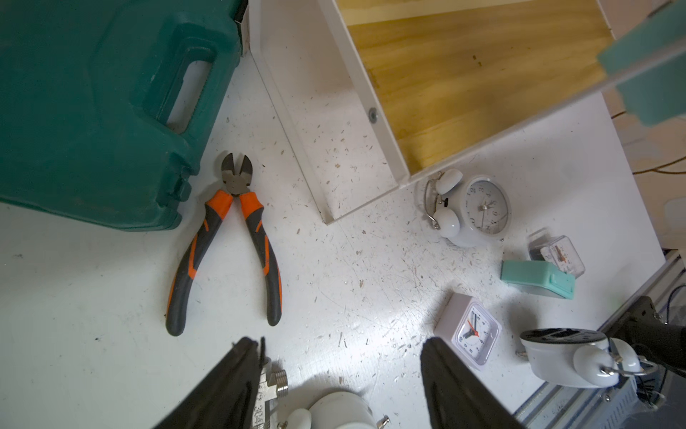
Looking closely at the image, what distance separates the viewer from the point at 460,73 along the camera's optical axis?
14.7 centimetres

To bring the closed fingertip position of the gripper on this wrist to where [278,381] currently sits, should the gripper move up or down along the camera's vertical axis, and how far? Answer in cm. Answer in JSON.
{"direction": "down", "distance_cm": 9.0}

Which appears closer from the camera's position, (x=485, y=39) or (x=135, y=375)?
(x=485, y=39)

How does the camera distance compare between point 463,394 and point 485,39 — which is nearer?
point 463,394

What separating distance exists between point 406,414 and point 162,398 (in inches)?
9.40

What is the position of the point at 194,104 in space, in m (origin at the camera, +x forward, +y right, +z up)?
(0.238, -0.147, 0.101)

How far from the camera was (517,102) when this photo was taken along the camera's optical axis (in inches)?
6.33

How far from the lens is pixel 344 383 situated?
247 millimetres

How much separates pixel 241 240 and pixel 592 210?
61.9 centimetres

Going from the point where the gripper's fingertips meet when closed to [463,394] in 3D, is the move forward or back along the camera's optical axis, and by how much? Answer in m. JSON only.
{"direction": "back", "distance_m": 0.029}

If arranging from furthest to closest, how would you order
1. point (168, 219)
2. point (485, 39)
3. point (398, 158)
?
point (168, 219)
point (485, 39)
point (398, 158)

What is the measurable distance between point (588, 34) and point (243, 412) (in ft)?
1.158

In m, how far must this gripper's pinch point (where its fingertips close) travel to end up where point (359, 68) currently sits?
0.117

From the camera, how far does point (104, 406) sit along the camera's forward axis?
18.3 centimetres

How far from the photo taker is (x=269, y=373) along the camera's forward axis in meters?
0.216

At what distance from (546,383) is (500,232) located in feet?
0.787

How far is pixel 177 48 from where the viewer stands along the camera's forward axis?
0.204 m

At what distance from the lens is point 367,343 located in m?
0.262

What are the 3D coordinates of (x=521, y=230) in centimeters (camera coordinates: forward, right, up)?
(37.8, 28.5, -2.4)

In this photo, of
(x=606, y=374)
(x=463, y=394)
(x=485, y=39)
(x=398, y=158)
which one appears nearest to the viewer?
(x=463, y=394)

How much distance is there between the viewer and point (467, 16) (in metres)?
0.159

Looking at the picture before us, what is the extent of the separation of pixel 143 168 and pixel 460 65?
0.734 ft

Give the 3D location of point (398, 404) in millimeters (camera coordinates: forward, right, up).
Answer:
(264, 63, -197)

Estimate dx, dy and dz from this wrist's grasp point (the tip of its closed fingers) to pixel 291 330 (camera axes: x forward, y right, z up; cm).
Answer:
(14.2, -4.9, -5.8)

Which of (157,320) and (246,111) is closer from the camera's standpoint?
(157,320)

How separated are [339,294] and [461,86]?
0.206m

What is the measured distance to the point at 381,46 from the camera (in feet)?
0.429
